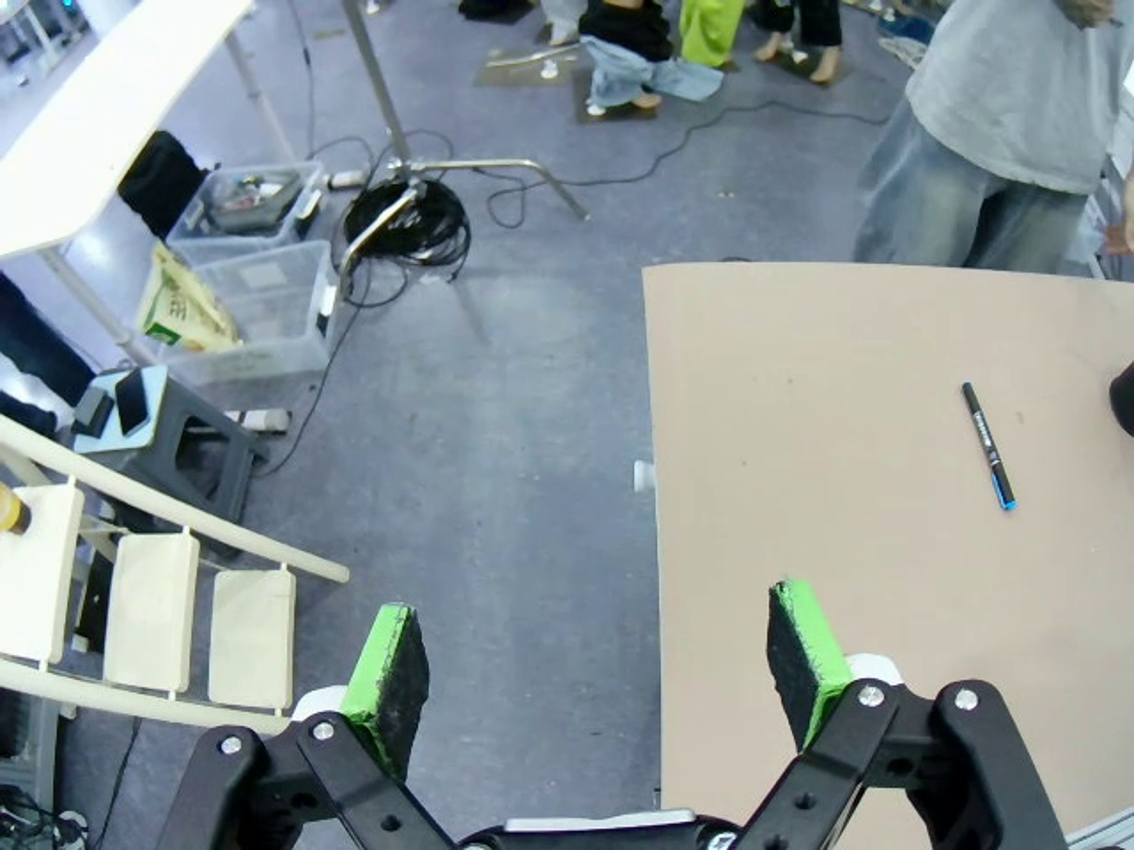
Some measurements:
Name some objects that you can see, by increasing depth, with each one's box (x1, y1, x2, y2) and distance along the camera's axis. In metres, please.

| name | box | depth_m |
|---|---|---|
| black marker pen | [962, 382, 1017, 510] | 0.496 |
| white table | [645, 264, 1134, 832] | 0.514 |
| white table | [0, 0, 296, 363] | 0.926 |
| gray step stool | [74, 367, 268, 522] | 1.143 |
| black smartphone | [115, 368, 149, 436] | 1.173 |
| metal tripod stand | [342, 0, 588, 220] | 1.773 |
| black backpack | [119, 129, 207, 241] | 1.812 |
| clear plastic bin | [159, 241, 338, 386] | 1.826 |
| clear plastic bin | [167, 161, 324, 267] | 1.935 |

